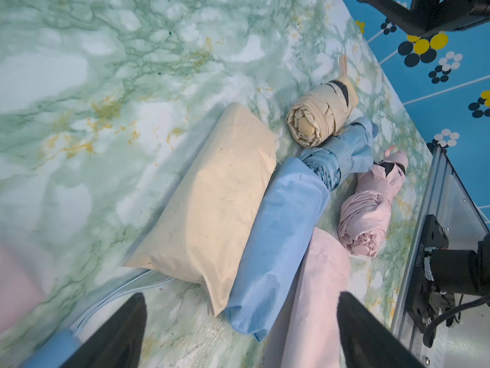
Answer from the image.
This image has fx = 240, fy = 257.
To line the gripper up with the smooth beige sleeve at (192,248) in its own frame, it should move 3.4 cm to the left and 4.0 cm down.
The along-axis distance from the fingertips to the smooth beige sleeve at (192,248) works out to 7.2 cm.
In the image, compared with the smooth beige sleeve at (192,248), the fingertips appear lower.
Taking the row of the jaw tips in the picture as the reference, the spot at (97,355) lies below it.
